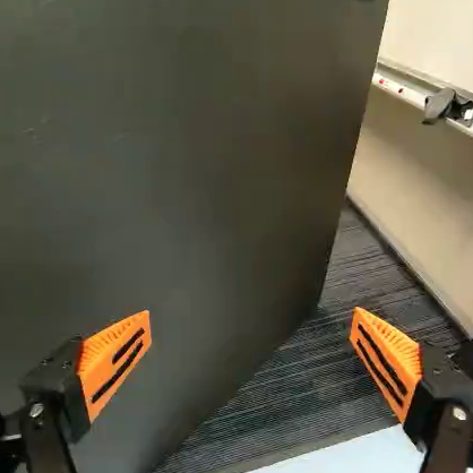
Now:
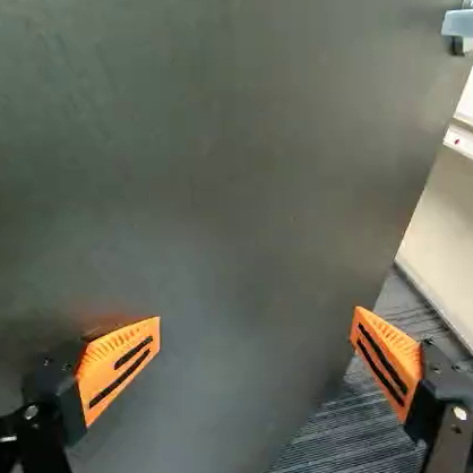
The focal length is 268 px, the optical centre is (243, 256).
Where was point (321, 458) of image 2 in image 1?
[294, 362]
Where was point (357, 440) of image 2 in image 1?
[322, 348]
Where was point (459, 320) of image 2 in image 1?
[412, 254]
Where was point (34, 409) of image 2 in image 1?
on the gripper
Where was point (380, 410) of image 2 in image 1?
[341, 325]
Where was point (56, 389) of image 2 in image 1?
on the gripper
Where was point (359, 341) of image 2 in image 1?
on the gripper
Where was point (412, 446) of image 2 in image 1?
hidden
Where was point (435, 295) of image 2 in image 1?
[393, 236]
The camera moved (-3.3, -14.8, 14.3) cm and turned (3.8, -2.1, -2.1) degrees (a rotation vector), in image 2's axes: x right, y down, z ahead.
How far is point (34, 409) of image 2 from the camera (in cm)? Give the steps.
Match in image 1: it moves with the camera, so can't triangulate
Depth ≈ 9.9 cm
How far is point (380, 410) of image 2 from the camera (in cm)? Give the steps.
Match in image 1: (341, 325)
Lens distortion: small
Without the rotation = (341, 325) rotated by (-3.8, 2.1, 2.1) degrees = (351, 349)
Shift in y = 349 - 410 = -61 px
Pixels from centre = 349 - 256 = 93 px
Depth = (focal length * move down - pixels from centre * move ahead) / shift = (268 * (-14.8) - 93 * 14.3) / (-61) = (-3966.4 - 1329.9) / (-61) = -5296.3 / (-61) = 86.8 cm
